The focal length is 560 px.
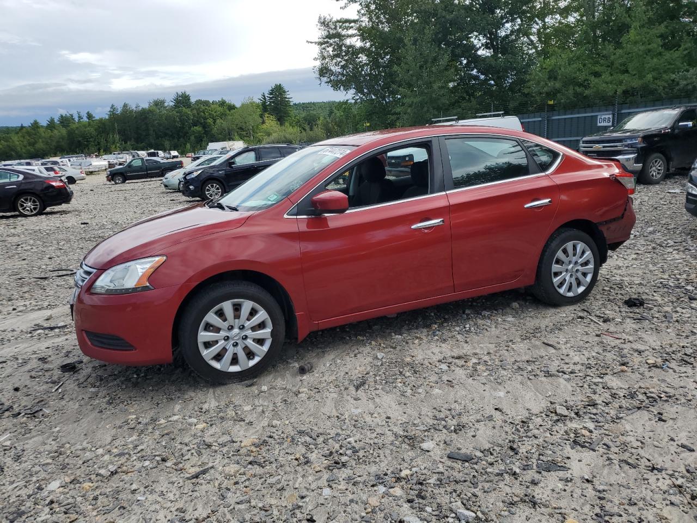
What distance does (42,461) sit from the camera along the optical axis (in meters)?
3.29

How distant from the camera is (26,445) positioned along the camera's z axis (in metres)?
3.47

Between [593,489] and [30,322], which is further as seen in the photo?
[30,322]

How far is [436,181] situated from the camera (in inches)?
182

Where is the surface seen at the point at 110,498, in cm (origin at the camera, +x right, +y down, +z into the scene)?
(-124, 123, 292)

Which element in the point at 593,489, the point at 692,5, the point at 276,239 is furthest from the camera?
the point at 692,5

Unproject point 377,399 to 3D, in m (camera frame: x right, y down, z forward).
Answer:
(0.19, 0.93, 3.78)

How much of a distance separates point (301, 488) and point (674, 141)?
548 inches

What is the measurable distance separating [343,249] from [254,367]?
1.08 m

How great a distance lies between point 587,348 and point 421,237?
154cm

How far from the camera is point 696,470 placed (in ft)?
9.35

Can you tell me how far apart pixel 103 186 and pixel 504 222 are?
34.0 metres

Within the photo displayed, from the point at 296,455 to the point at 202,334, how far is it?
3.76ft

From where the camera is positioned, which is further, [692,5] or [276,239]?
[692,5]

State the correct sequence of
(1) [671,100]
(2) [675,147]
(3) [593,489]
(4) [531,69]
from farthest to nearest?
(4) [531,69] > (1) [671,100] > (2) [675,147] > (3) [593,489]

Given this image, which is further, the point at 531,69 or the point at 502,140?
the point at 531,69

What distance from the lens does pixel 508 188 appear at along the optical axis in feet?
15.8

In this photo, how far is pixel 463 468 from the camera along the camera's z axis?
9.79 feet

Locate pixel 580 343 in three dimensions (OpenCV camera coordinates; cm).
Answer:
(184, 65, 445)

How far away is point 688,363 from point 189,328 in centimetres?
351

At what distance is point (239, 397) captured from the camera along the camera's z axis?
154 inches

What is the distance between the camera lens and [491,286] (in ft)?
16.0

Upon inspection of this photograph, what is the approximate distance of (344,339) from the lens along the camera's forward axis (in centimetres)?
486
